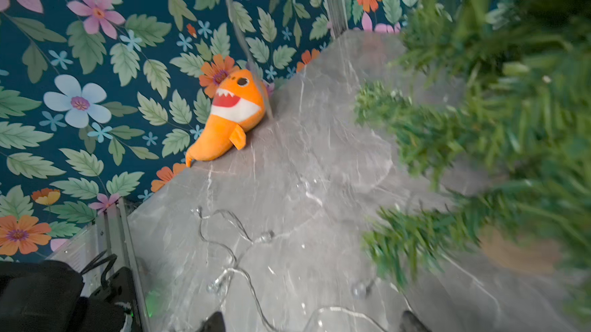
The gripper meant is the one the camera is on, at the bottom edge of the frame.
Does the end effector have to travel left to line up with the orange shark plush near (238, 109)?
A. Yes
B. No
A.
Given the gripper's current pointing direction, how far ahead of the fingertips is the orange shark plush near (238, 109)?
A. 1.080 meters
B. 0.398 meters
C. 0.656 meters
B.
